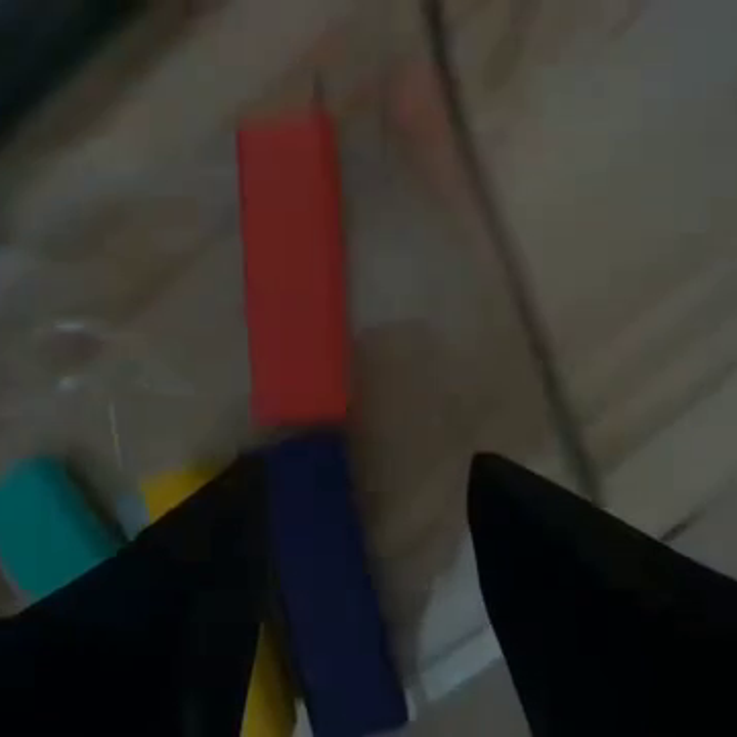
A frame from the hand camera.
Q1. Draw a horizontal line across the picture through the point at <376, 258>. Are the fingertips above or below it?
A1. below

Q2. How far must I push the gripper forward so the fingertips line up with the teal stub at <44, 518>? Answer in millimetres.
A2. 55 mm

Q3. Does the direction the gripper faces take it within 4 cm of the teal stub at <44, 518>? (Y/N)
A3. N

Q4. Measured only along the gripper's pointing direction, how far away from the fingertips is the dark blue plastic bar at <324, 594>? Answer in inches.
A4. 1.5 in

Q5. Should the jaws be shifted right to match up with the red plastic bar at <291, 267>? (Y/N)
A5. N

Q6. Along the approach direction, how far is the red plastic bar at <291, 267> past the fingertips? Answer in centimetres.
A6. 6.7 cm

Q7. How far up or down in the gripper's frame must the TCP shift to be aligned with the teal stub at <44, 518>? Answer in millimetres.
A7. 41 mm down

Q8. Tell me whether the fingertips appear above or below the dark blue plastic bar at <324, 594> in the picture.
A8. above

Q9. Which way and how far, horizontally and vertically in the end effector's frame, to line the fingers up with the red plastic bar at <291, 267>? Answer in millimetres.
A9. 17 mm to the left, then 24 mm up

